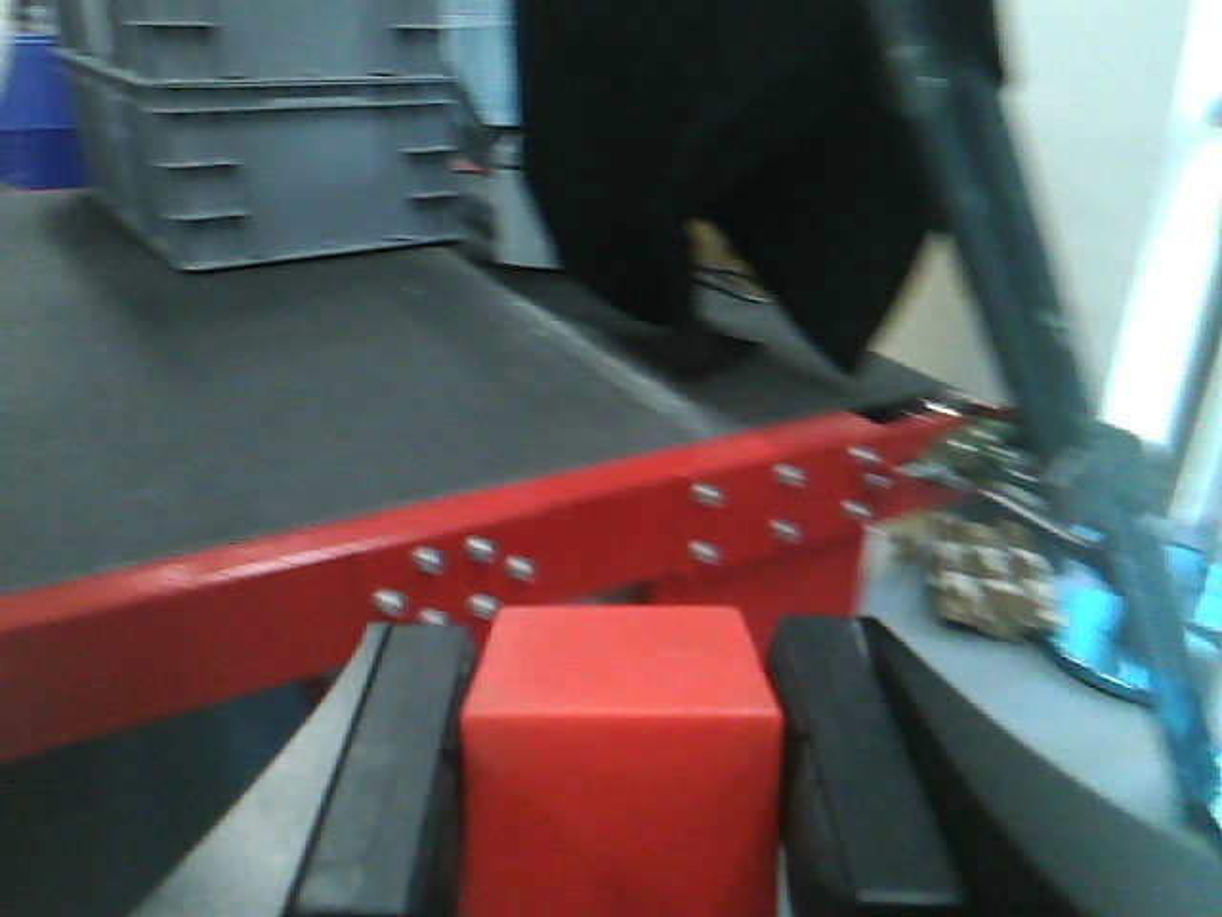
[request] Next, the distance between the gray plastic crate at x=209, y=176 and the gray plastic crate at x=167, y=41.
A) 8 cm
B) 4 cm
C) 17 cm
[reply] C) 17 cm
